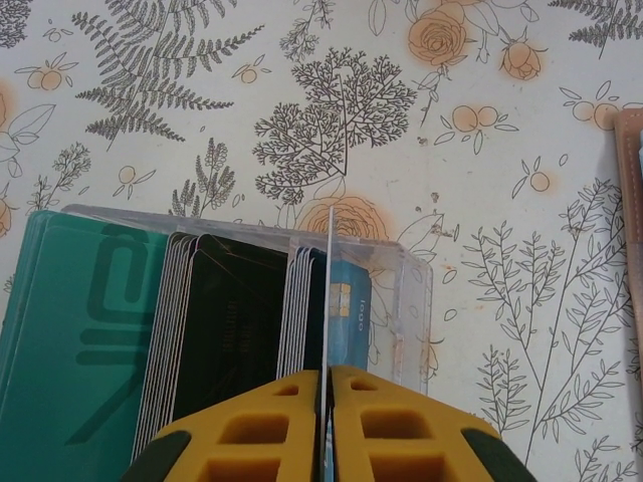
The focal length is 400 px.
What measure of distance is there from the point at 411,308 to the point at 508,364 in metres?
0.04

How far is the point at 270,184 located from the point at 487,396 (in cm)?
12.6

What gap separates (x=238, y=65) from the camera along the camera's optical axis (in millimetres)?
189

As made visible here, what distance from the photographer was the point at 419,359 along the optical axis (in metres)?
0.16

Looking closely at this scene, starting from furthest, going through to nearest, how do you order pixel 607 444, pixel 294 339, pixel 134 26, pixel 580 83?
1. pixel 134 26
2. pixel 580 83
3. pixel 607 444
4. pixel 294 339

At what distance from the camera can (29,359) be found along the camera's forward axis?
0.10 m

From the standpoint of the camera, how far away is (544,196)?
168 millimetres

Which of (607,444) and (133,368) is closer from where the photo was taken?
(133,368)

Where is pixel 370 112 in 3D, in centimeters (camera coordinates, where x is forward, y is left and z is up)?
(18.0, -2.4, 5.9)

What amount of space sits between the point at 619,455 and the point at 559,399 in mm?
28

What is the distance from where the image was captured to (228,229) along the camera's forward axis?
0.17 metres

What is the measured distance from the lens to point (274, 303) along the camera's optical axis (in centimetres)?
12.4

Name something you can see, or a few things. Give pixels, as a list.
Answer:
- clear box (414, 302)

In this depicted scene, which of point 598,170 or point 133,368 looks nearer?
point 133,368

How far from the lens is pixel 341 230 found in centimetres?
17.1

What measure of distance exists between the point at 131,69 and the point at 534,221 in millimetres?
201

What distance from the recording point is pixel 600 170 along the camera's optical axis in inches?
6.62

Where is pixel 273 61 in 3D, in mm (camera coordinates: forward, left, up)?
(189, 21, 86)
